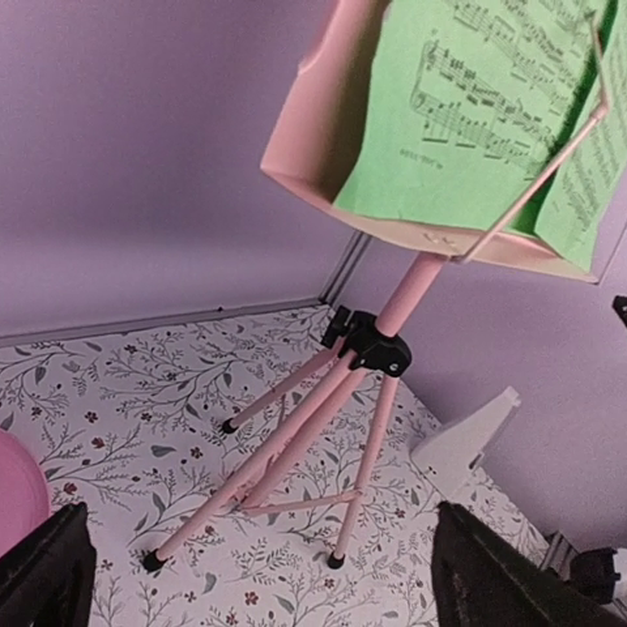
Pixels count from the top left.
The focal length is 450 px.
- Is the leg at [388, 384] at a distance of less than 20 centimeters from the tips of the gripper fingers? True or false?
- False.
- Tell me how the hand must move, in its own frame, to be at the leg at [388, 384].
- Right 10.2 centimeters, then down 11.9 centimeters, then forward 22.6 centimeters.
